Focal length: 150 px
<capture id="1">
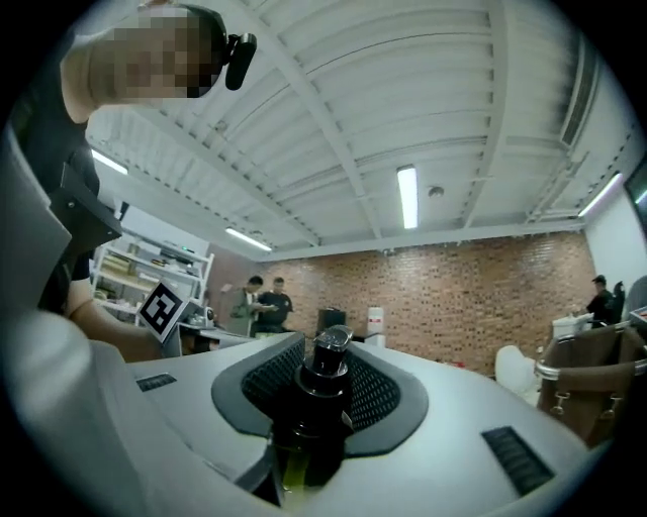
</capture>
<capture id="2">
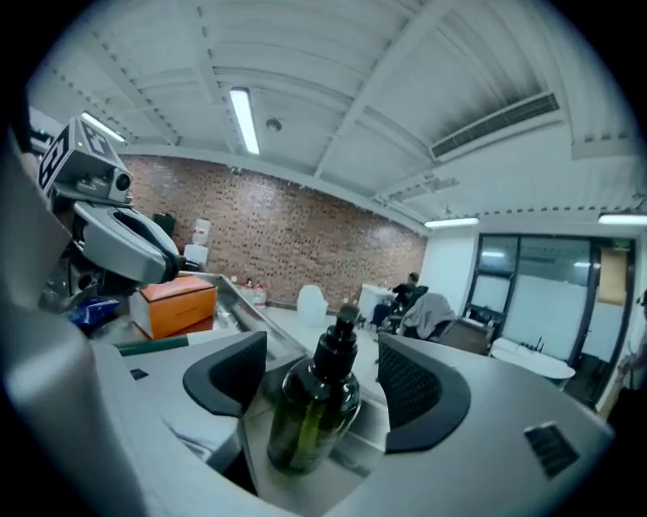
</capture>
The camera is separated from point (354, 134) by two hundred seven centimetres.
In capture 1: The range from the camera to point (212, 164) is one hundred ninety-seven centimetres.
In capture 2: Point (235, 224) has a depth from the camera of three hundred eighteen centimetres.
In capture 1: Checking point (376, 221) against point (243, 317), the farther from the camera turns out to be point (376, 221).
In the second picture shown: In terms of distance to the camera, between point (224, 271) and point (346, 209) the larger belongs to point (346, 209).
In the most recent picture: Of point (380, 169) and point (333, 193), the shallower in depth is point (380, 169).
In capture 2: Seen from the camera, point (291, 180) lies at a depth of three hundred thirty-six centimetres.
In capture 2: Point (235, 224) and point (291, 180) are one hundred sixty-eight centimetres apart.
